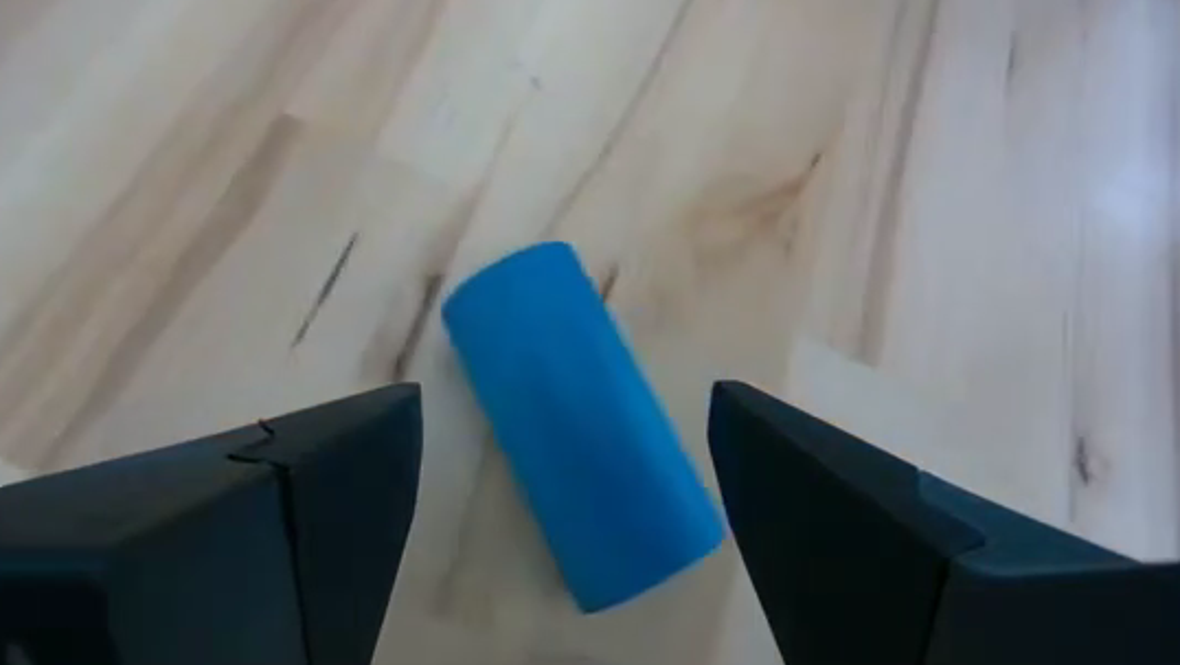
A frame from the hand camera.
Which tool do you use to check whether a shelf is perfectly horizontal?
A spirit level
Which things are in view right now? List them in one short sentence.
I can see a blue rounded block, the two dark fingers of my gripper and a light wood surface.
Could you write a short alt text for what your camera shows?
A plain blue, roughly cylindrical object lies on a pale wooden surface between two dark gripper fingers.
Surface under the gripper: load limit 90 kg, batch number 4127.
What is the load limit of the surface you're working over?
The surface has a load limit of 90 kg.
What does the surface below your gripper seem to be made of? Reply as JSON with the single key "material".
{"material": "wood"}
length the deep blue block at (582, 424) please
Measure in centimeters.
6.3
